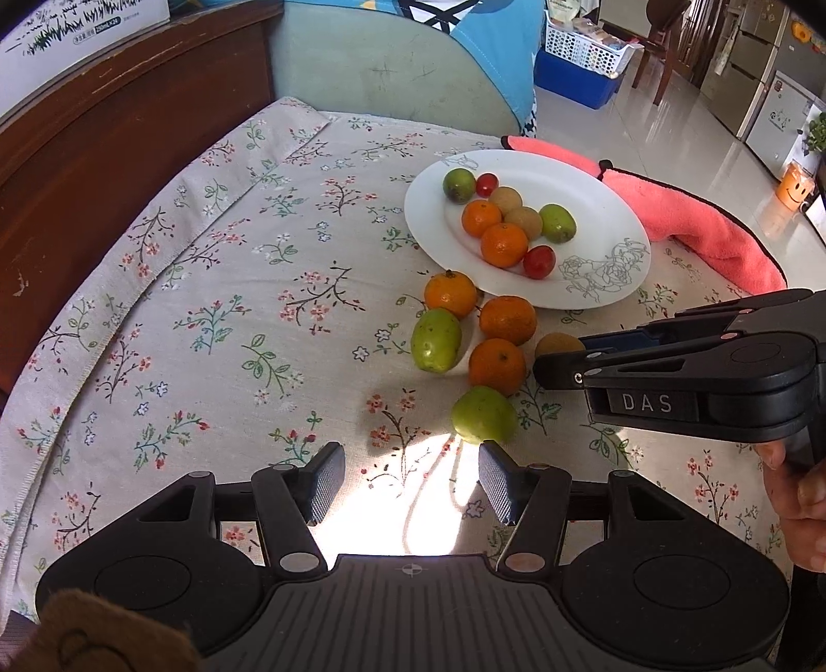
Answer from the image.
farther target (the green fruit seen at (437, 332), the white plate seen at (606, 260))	the white plate
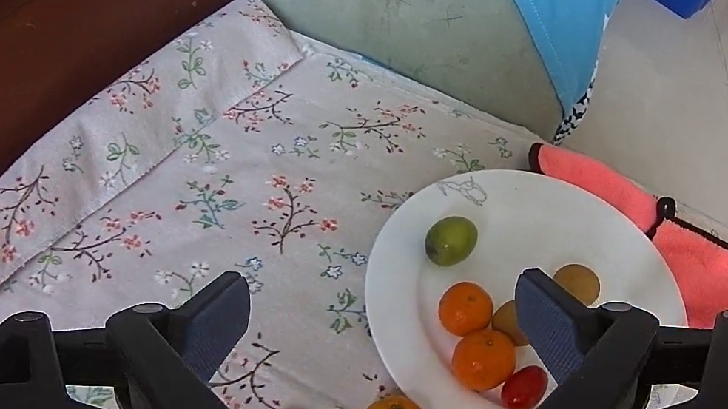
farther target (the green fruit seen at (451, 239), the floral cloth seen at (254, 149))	the floral cloth
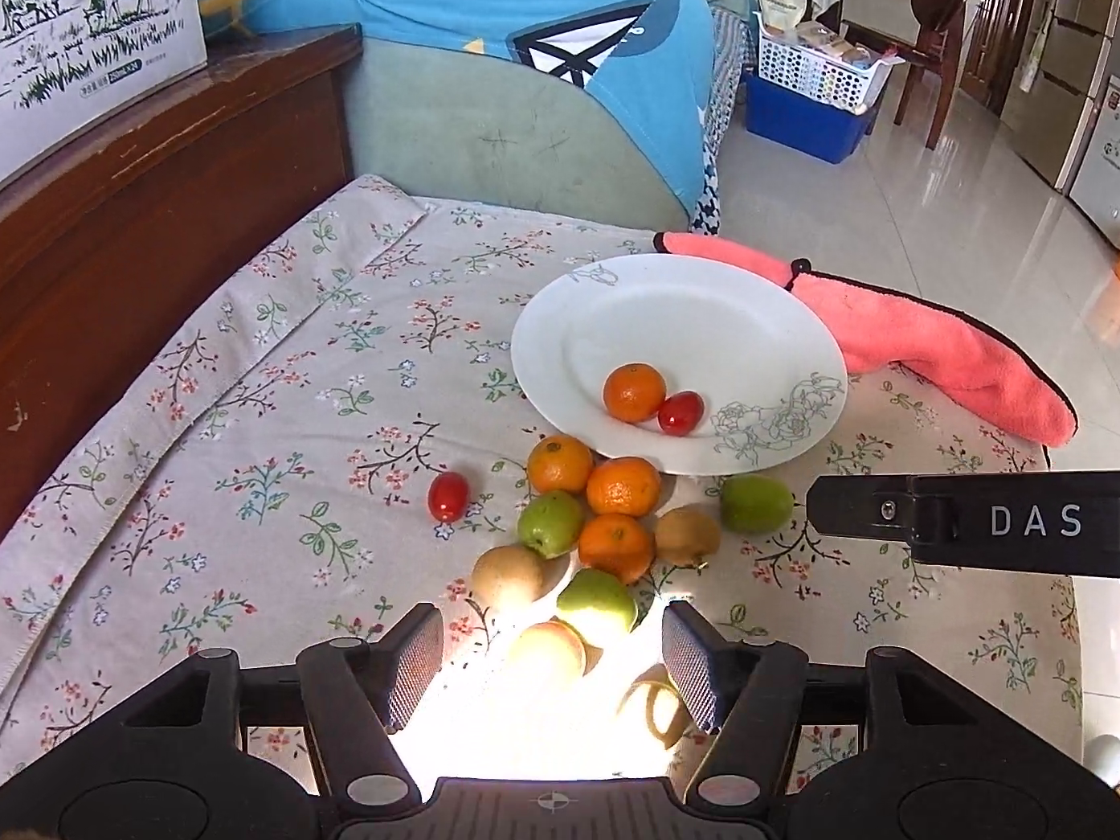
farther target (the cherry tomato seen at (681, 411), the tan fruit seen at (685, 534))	the cherry tomato
